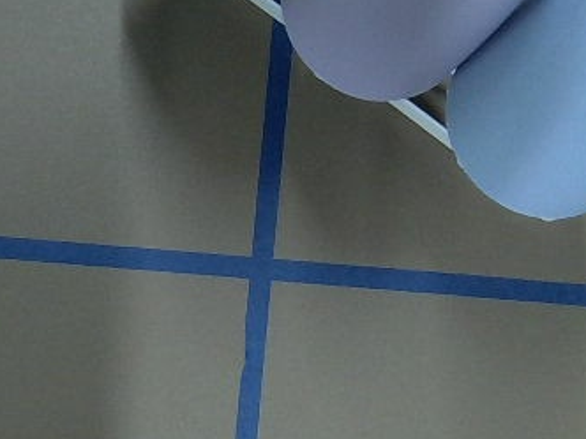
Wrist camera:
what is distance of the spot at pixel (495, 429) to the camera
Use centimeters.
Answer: 37.3 centimeters
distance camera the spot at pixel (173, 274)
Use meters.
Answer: 0.366 meters
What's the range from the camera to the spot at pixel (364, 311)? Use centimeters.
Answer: 37.3 centimeters
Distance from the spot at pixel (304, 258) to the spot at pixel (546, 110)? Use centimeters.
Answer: 13.9 centimeters
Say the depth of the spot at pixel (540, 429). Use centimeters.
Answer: 37.4 centimeters
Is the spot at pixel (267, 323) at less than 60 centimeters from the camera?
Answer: yes
